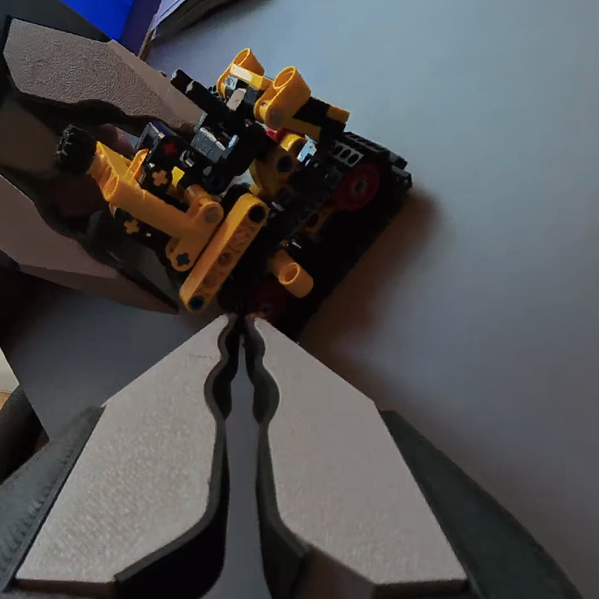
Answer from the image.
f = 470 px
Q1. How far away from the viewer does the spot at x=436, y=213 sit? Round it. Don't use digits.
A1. fifteen centimetres

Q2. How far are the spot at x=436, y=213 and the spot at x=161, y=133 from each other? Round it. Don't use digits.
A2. eight centimetres

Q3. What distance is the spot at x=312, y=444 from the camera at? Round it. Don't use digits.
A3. nine centimetres

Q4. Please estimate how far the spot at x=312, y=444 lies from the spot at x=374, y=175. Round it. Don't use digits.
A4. nine centimetres

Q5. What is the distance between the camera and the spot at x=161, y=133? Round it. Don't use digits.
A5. fourteen centimetres

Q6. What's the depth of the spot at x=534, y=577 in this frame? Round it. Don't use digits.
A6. seven centimetres

